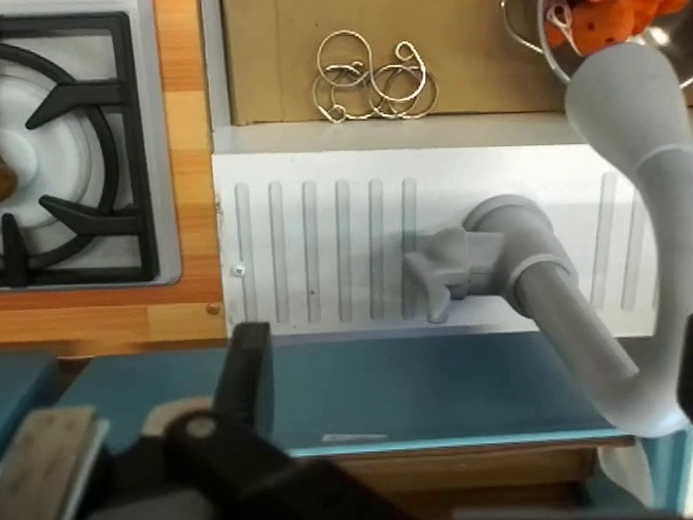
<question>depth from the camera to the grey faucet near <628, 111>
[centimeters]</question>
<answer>24 cm</answer>
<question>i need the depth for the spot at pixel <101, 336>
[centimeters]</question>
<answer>43 cm</answer>
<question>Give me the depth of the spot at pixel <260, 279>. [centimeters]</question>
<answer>42 cm</answer>
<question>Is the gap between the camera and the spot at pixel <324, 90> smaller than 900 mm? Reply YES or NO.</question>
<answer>YES</answer>
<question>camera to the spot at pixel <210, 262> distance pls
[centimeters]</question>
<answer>42 cm</answer>
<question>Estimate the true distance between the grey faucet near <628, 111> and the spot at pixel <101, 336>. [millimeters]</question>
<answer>308 mm</answer>
